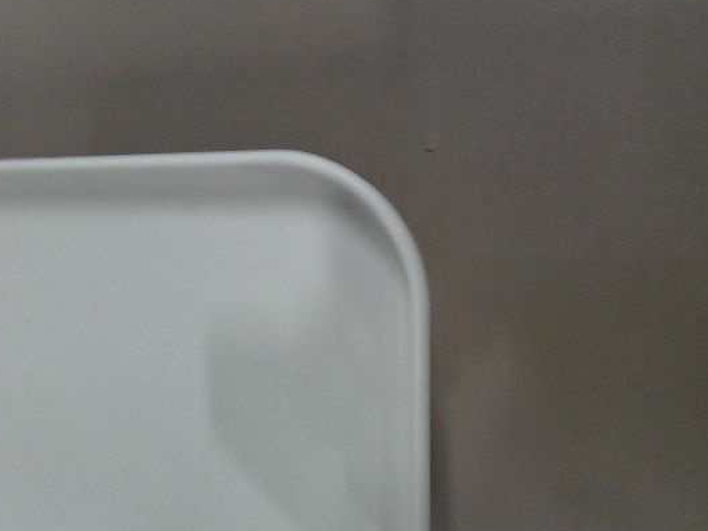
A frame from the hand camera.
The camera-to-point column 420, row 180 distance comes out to 9.6 inches.
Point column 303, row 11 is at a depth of 10.1 inches.
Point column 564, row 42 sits 8.7 inches from the camera.
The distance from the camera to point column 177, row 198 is 8.8 inches.
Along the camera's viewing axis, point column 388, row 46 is 9.7 inches out.
